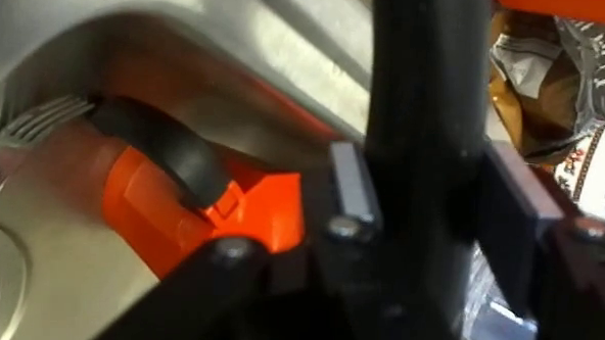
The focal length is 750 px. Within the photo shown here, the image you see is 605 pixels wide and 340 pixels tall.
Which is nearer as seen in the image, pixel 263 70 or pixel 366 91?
pixel 263 70

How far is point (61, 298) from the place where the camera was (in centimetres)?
47.5

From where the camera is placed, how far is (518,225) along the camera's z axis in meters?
0.14

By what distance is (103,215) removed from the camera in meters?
0.47

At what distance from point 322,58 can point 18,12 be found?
13.0 cm

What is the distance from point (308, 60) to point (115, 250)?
284mm

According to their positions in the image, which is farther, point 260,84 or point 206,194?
point 206,194

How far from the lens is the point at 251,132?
0.41 meters

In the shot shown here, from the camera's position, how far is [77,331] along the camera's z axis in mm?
497

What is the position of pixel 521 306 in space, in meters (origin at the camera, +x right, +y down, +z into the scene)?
(0.040, 0.025, 0.140)

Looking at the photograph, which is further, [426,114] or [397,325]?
[426,114]

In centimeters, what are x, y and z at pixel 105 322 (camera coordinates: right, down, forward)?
(-13.3, 10.2, 51.2)

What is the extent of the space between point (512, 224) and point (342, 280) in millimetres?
44

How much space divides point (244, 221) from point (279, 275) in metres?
0.29

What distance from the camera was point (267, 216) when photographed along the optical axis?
42.7 cm

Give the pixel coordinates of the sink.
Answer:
(64, 311)

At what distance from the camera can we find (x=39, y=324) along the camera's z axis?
471mm

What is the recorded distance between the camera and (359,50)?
269 millimetres
